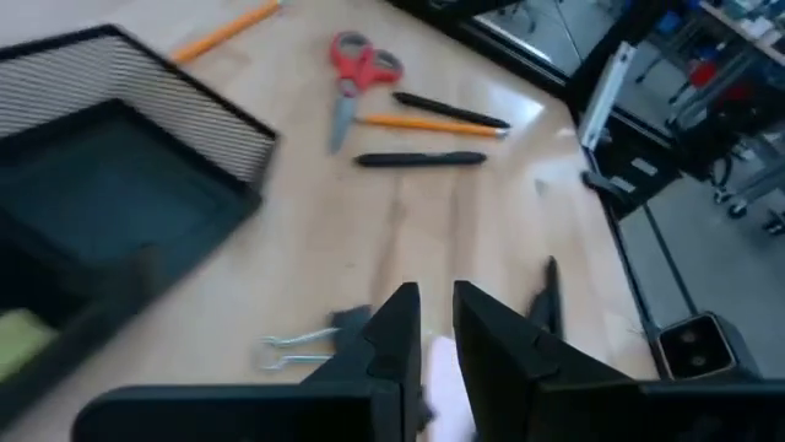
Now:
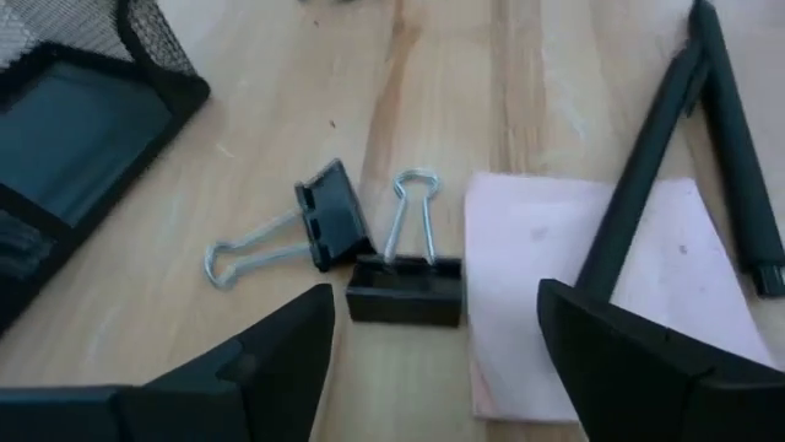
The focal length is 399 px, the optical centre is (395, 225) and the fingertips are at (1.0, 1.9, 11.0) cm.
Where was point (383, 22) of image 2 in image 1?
[384, 195]
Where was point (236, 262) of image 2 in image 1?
[287, 354]
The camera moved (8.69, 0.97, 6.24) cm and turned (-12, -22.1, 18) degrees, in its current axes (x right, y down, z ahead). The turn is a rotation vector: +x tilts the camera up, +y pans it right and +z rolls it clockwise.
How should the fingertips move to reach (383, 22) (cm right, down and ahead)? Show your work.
Match in image 1: (384, 195)
Lens distortion: small
With the camera's turn undone = (384, 195) rotated by (12, 22.1, -18) degrees = (521, 84)
Disparity in x = 521 - 383 = 138 px
Pixels from centre = 521 - 395 = 126 px
Depth = (focal length * move right - pixels from centre * move ahead) / disparity = (399 * 8.69 - 126 * 6.24) / 138 = (3467.31 - 786.24) / 138 = 2681.07 / 138 = 19.4 cm
Right of the camera = (x - centre x) * depth / focal length = (383 - 395) * 19.4 / 399 = -0.6 cm
Down from the camera = (y - centre y) * depth / focal length = (22 - 225) * 19.4 / 399 = -9.9 cm
From the fingertips = (right, down, depth) - fingertips = (-0.6, -9.9, 19.4) - (1.0, 1.9, 11.0) = (-1.6, -11.8, 8.4) cm
Between the fingers? no
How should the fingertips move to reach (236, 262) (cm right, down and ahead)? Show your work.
Match in image 1: (287, 354)
Lens distortion: small
With the camera's turn undone = (287, 354) rotated by (12, 22.1, -18) degrees = (473, 267)
Disparity in x = 473 - 236 = 237 px
Pixels from centre = 473 - 395 = 78 px
Depth = (focal length * move right - pixels from centre * move ahead) / disparity = (399 * 8.69 - 78 * 6.24) / 237 = (3467.31 - 486.72) / 237 = 2980.59 / 237 = 12.6 cm
Right of the camera = (x - centre x) * depth / focal length = (236 - 395) * 12.6 / 399 = -5.0 cm
Down from the camera = (y - centre y) * depth / focal length = (262 - 225) * 12.6 / 399 = 1.2 cm
From the fingertips = (right, down, depth) - fingertips = (-5.0, 1.2, 12.6) - (1.0, 1.9, 11.0) = (-6.0, -0.7, 1.6) cm
Between the fingers? no
